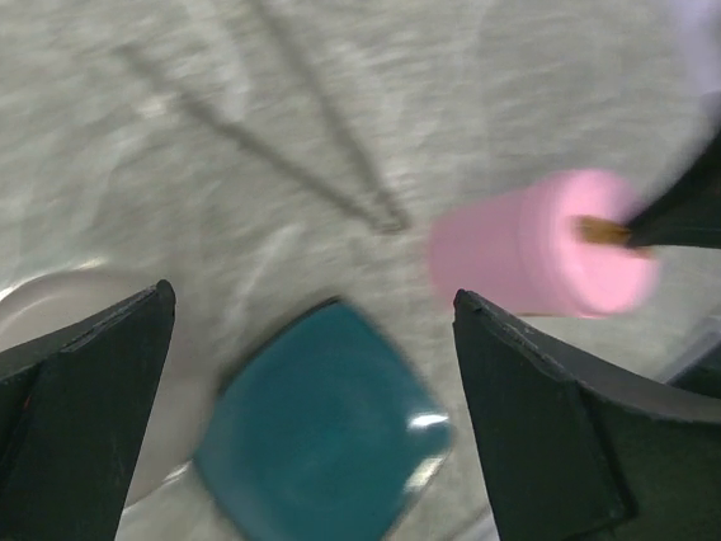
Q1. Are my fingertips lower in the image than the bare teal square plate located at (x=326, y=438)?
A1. No

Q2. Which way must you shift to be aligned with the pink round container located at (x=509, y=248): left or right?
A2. Right

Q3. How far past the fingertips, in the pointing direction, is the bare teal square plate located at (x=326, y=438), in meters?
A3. Approx. 0.049 m

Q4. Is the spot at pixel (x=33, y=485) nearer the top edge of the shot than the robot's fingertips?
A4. No

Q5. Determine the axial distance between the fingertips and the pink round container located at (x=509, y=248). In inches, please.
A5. Approx. 5.9 in

